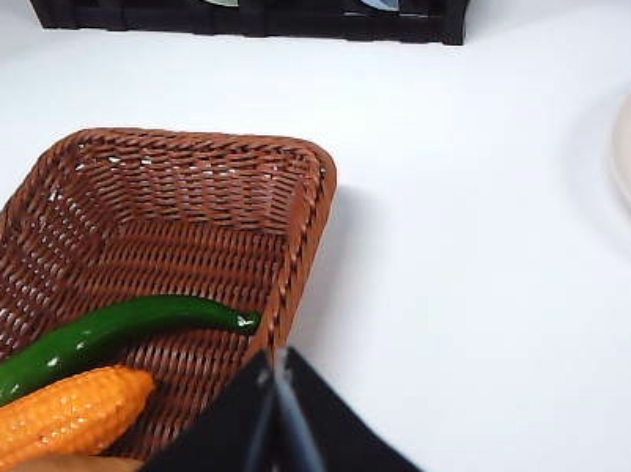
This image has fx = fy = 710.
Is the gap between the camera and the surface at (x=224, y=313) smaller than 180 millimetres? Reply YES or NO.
NO.
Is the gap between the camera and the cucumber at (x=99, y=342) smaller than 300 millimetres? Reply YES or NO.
NO.
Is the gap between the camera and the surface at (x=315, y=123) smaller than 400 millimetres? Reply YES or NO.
NO.
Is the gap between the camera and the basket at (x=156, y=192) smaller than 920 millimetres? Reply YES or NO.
YES.
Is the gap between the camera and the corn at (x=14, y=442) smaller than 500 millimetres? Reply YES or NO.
YES.
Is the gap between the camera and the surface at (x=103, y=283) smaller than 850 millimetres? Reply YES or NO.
YES.
